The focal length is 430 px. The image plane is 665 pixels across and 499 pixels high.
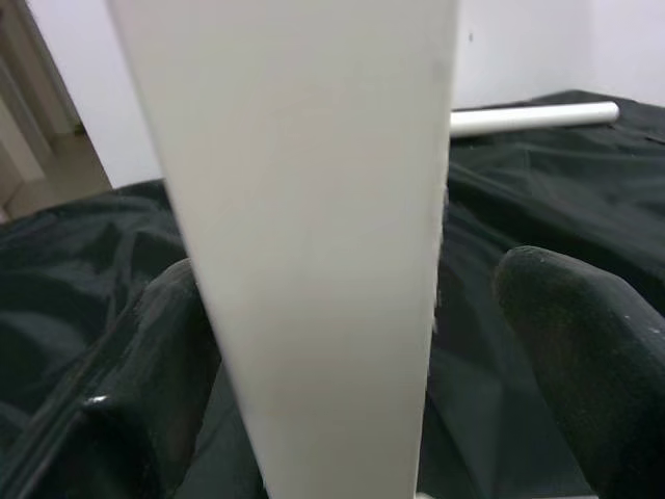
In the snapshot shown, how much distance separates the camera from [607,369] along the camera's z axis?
0.06m

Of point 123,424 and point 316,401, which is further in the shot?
point 316,401

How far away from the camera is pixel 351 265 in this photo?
65 millimetres

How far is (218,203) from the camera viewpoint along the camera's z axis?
61 millimetres

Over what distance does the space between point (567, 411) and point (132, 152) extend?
0.46 m

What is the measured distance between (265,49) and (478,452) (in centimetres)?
22.9

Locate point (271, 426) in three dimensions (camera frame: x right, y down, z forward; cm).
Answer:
(-1.3, 3.6, 8.5)

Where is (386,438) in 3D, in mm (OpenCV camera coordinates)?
(11, 41, 90)

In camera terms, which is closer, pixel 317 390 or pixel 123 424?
pixel 123 424

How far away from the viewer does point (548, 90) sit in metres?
0.58

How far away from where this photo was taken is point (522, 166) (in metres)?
0.53

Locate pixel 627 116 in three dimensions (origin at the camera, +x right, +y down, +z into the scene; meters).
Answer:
(0.438, -0.196, 0.628)

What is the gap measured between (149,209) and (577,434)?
17.68 inches

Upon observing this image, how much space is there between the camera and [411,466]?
3.92 inches

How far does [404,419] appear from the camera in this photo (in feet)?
0.29

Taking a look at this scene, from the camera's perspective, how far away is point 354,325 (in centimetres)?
7.1

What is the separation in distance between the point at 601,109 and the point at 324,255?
27.72 inches

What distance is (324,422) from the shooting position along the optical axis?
85 mm

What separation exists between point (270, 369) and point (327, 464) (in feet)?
0.11

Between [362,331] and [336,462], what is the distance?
4.0cm
